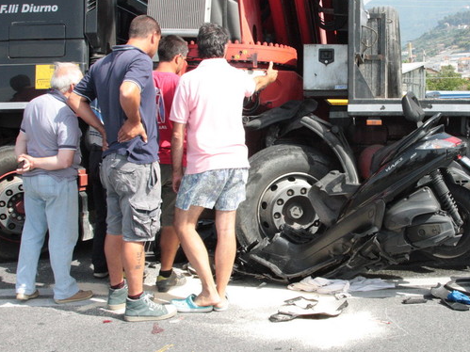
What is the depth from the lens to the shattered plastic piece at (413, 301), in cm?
477.3
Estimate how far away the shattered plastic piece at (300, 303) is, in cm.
471.1
